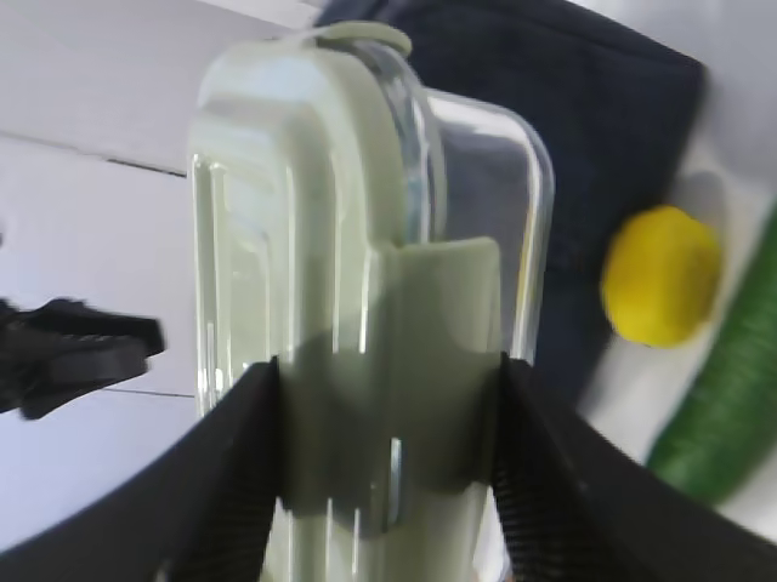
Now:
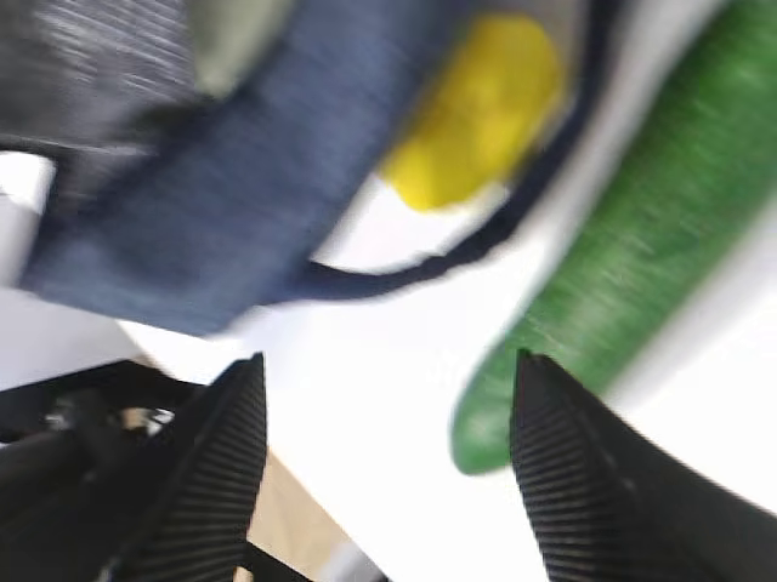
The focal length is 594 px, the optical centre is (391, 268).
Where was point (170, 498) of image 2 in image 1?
on the gripper
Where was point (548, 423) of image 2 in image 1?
on the gripper
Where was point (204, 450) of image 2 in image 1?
on the gripper
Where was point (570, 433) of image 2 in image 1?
on the gripper
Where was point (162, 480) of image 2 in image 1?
on the gripper
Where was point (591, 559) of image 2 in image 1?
on the gripper
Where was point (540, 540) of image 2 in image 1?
on the gripper
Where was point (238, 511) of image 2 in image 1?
on the gripper
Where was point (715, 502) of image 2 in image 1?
on the gripper
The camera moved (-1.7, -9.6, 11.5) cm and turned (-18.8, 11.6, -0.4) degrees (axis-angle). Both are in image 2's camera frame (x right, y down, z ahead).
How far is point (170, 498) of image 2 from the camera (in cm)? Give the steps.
In image 1: it moves with the camera, so can't triangulate
Depth ≈ 7.2 cm
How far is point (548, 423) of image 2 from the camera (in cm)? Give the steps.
In image 1: it moves with the camera, so can't triangulate
Depth ≈ 9.8 cm
